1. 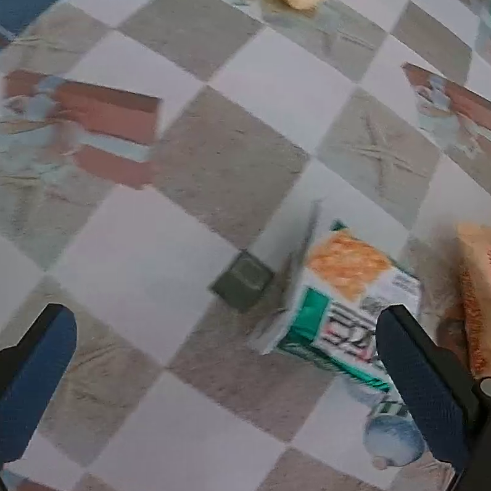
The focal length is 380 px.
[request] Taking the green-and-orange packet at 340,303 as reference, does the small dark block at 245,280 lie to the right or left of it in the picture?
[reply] Left
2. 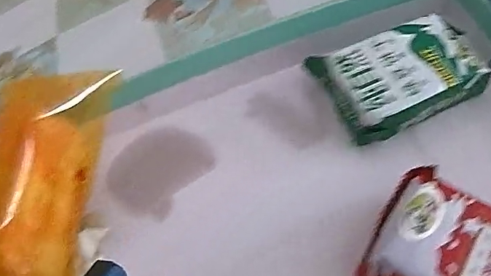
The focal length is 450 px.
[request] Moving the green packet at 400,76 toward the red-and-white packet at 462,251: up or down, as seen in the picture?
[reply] Down
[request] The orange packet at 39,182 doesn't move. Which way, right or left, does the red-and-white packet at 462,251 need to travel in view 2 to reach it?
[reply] Left
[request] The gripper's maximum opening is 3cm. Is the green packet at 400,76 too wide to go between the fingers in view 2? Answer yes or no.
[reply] Yes
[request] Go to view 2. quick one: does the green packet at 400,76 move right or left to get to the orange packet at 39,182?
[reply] Left
